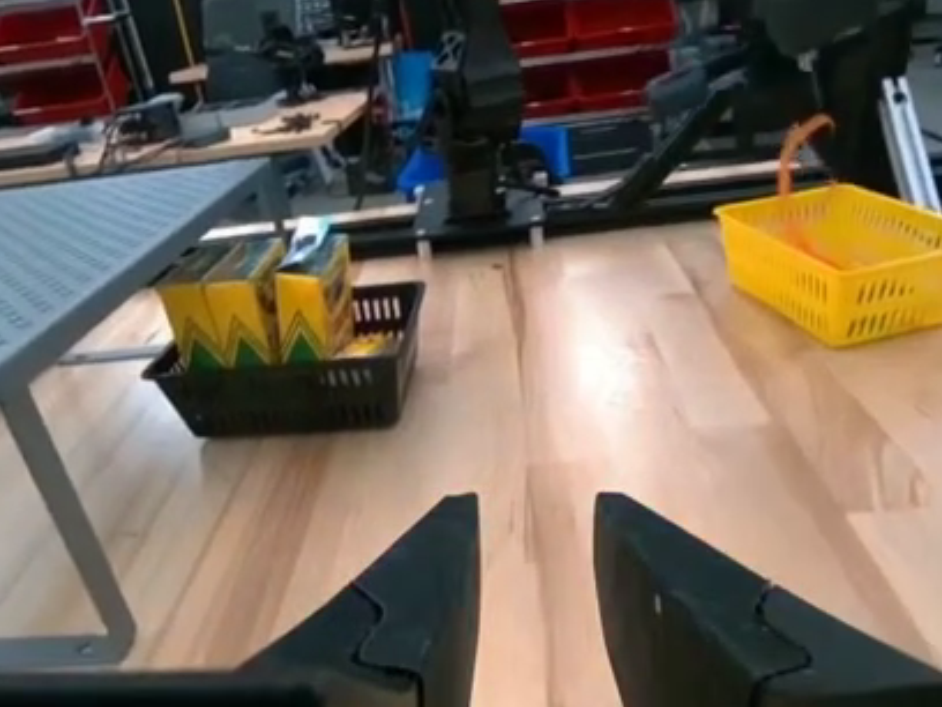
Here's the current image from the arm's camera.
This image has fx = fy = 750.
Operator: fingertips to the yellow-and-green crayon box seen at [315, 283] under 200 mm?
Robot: Nope.
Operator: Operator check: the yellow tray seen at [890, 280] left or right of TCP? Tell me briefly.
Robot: Compared with the jaws, the yellow tray seen at [890, 280] is off to the right.
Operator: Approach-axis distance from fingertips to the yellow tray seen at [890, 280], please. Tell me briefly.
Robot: The axial distance from the jaws to the yellow tray seen at [890, 280] is 339 mm.
